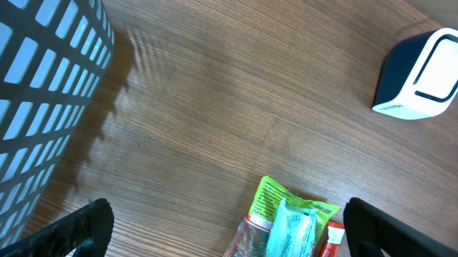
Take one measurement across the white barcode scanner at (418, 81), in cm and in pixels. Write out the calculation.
Actual size ≈ 13.4 cm
Endpoints: (409, 119), (431, 31)
Apparent size = sqrt((431 - 409)^2 + (119 - 31)^2) = 91 px
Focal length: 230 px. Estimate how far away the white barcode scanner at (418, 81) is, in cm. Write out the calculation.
Distance from the camera = focal length * actual size / apparent size = 230 * 13.4 / 91 = 33.9 cm
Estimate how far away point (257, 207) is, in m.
0.332
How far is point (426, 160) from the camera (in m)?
0.417
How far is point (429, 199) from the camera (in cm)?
42.1
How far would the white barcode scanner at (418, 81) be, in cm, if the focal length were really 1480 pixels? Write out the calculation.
Distance from the camera = focal length * actual size / apparent size = 1480 * 13.4 / 91 = 217.9 cm
